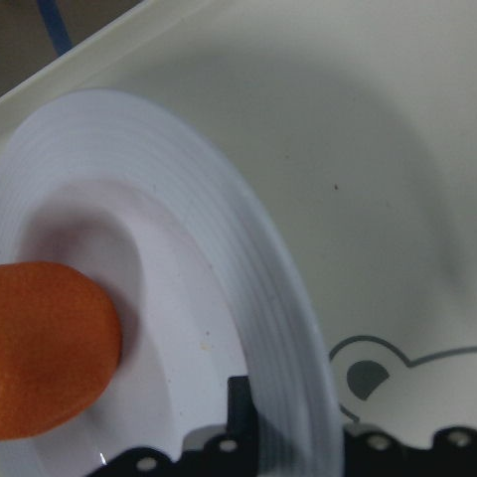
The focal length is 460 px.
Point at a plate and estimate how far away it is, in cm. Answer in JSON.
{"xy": [106, 188], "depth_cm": 16.3}
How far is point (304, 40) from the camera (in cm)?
17.1
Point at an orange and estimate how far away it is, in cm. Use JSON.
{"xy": [25, 335], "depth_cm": 16.8}
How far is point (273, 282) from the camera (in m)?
0.123
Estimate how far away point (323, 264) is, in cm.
17.9
